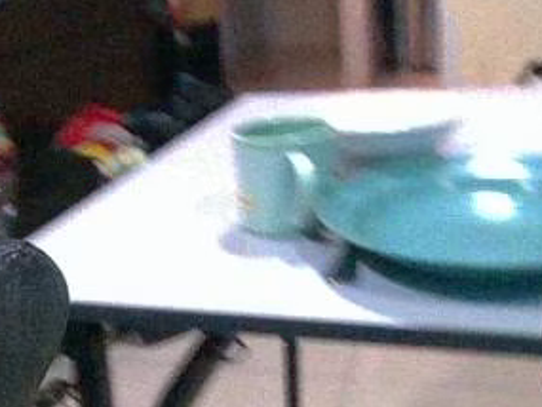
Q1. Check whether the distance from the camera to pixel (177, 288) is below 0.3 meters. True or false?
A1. false

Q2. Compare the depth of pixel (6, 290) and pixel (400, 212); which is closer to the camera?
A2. pixel (6, 290)

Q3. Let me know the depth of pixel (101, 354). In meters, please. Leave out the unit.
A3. 0.615

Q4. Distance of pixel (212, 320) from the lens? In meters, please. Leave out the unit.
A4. 0.483

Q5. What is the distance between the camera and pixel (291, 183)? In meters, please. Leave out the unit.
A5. 0.551

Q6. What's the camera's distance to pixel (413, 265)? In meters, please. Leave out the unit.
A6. 0.513

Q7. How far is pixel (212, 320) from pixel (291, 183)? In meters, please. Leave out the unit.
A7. 0.122

